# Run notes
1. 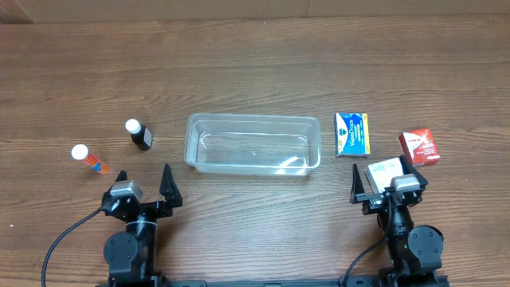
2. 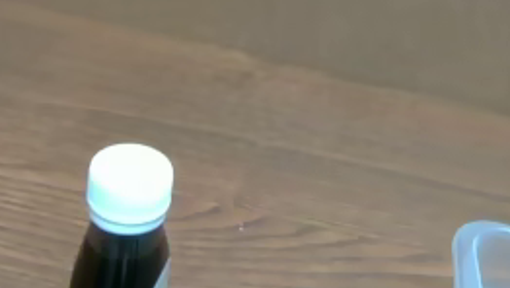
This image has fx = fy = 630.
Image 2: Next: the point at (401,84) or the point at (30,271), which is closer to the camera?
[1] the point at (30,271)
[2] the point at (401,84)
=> [1] the point at (30,271)
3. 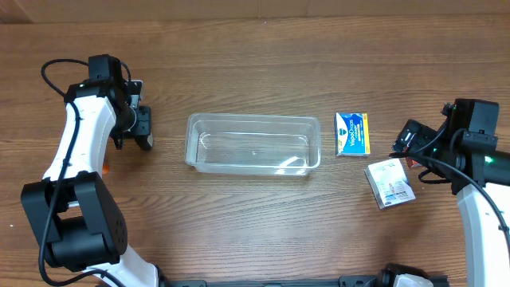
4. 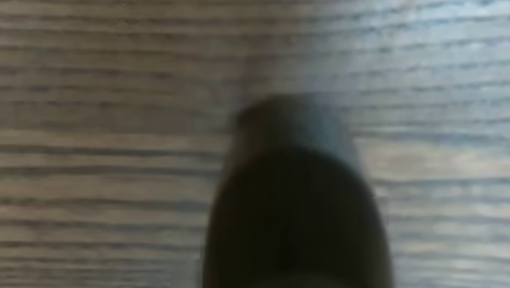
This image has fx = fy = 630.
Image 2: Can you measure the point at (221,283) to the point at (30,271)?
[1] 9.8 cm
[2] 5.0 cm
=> [1] 9.8 cm
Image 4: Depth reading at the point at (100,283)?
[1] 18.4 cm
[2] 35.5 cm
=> [1] 18.4 cm
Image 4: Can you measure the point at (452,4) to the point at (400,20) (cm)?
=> 1.3 cm
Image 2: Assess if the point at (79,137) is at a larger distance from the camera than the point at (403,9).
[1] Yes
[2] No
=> [2] No
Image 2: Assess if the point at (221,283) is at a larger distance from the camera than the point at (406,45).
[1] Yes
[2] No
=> [2] No
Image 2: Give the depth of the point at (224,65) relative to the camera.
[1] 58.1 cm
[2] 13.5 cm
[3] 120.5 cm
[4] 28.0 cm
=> [1] 58.1 cm
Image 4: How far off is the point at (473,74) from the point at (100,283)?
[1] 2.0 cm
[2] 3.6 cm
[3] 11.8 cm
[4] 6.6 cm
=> [3] 11.8 cm
